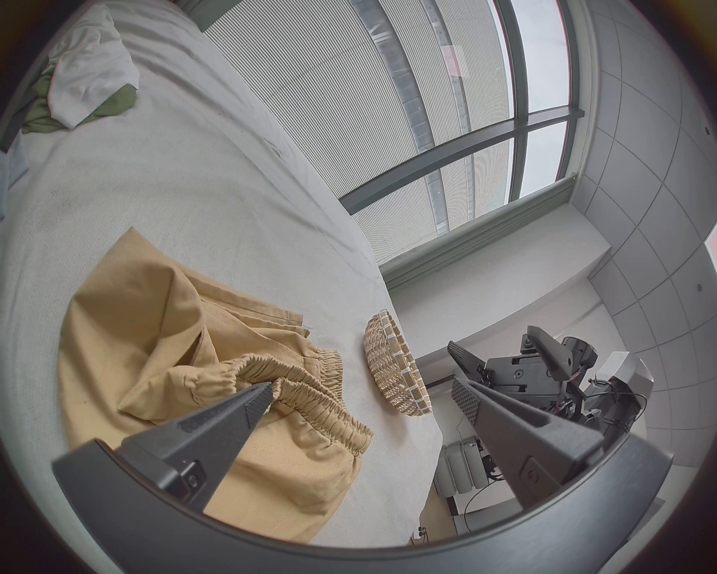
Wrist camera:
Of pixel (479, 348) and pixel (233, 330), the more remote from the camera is pixel (479, 348).
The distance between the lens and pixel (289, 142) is 0.71 m.
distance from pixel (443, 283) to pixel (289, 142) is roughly 1.80 m
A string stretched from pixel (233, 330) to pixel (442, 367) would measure 2.41 m.
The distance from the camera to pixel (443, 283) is 1.91 m.
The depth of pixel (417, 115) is 0.93 m.
